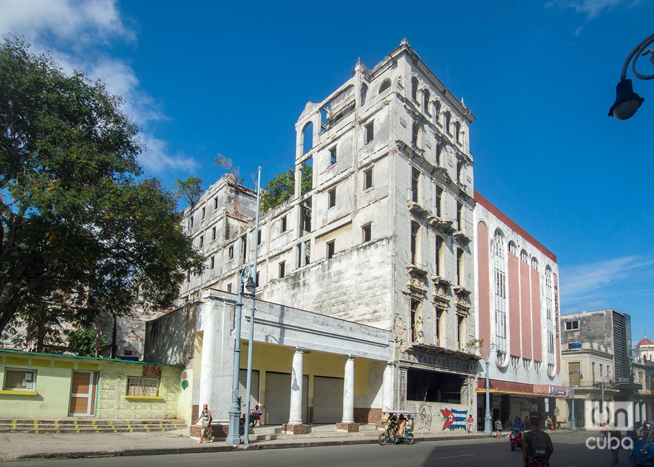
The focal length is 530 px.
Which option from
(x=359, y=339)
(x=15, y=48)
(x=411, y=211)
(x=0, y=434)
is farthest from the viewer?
(x=411, y=211)

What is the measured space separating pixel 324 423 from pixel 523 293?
23896 millimetres

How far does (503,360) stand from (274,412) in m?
20.3

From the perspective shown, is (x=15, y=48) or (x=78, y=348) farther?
(x=78, y=348)

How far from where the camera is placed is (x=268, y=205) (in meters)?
54.2

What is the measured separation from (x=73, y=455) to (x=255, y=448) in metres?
6.06

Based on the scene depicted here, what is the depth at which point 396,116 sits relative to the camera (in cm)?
3278

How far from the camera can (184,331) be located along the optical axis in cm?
2370

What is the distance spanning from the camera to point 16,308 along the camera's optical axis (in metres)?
24.2

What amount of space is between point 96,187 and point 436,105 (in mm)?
25875

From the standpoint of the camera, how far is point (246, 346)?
24.7 m

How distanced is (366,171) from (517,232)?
19.6m

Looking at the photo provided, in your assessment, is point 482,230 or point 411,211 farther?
point 482,230

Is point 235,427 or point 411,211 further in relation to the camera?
point 411,211

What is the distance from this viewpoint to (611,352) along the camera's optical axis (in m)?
62.4

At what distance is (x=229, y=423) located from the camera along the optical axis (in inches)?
727

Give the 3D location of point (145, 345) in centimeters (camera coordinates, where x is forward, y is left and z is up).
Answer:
(2892, 985, -610)

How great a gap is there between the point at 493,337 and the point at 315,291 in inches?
554

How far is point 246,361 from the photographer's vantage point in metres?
25.0

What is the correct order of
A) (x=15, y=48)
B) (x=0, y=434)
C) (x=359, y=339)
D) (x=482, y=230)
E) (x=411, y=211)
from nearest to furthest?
(x=0, y=434)
(x=15, y=48)
(x=359, y=339)
(x=411, y=211)
(x=482, y=230)

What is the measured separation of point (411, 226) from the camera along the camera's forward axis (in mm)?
32562

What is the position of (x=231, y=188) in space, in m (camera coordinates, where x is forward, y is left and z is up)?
(50.31, 9.02, 4.28)

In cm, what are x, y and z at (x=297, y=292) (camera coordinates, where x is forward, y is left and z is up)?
(3656, 203, -405)
